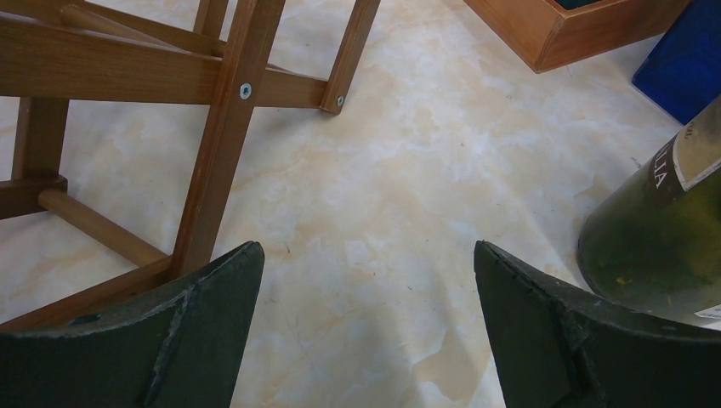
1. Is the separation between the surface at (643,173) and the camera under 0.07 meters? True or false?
false
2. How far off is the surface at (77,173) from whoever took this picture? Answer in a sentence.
The estimated depth of the surface at (77,173) from the camera is 0.245 meters.
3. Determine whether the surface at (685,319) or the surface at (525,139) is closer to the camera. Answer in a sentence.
Comparing the surface at (685,319) with the surface at (525,139), the nearer to the camera is the surface at (685,319).
